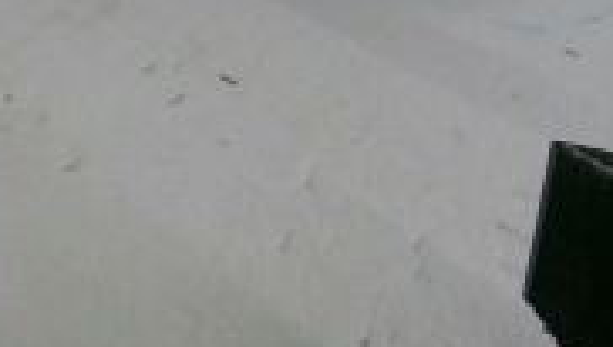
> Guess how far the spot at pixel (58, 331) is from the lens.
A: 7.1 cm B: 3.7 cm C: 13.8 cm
C
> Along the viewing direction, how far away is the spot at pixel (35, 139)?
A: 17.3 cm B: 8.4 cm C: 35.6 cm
A
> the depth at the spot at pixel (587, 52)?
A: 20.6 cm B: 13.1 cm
A
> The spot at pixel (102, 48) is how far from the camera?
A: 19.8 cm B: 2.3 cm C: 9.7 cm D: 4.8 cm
A
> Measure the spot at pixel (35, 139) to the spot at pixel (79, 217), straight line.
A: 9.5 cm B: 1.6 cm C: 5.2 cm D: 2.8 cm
D
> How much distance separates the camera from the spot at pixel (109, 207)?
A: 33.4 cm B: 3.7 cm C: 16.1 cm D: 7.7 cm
C
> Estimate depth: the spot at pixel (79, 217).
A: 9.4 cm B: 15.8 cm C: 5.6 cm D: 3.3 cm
B
